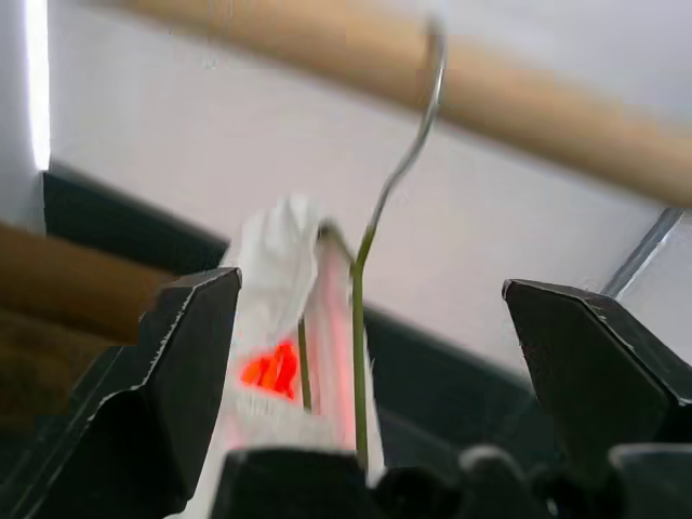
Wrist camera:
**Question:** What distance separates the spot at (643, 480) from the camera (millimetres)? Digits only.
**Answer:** 47

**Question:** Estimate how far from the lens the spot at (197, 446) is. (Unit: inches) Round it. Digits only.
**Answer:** 3

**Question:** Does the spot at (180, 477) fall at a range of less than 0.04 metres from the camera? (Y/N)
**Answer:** N.

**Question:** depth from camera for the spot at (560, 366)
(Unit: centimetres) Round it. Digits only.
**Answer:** 8

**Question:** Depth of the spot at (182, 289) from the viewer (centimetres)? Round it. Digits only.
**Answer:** 8

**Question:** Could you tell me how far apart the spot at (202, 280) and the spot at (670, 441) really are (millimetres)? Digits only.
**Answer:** 81

